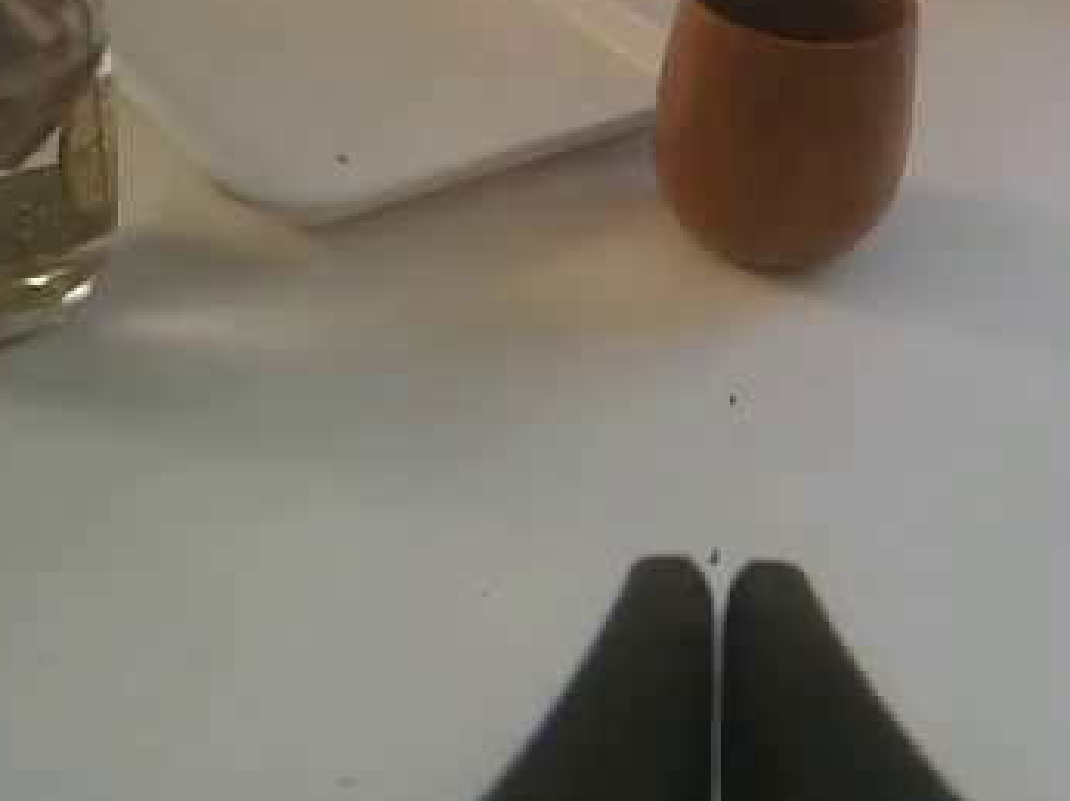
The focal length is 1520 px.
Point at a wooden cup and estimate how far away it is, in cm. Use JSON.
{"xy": [790, 63], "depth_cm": 39.5}
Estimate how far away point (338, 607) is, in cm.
32.5
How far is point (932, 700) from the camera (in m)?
0.32
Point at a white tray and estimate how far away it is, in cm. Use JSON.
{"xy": [338, 32], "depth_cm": 54.0}
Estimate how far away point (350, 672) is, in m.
0.31
